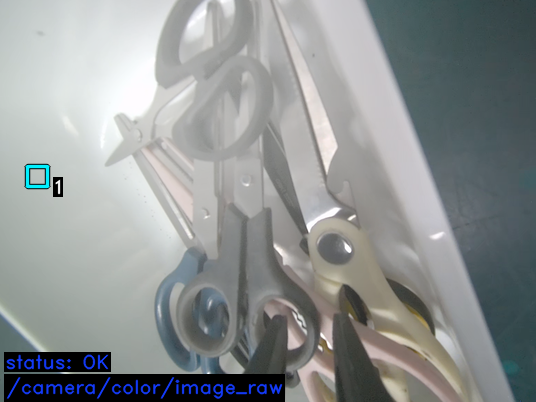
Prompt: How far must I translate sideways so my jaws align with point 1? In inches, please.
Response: 4.9 inches to the left

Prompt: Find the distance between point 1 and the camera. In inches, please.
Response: approximately 4.3 inches

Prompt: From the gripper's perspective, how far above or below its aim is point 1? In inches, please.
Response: 1.9 inches up

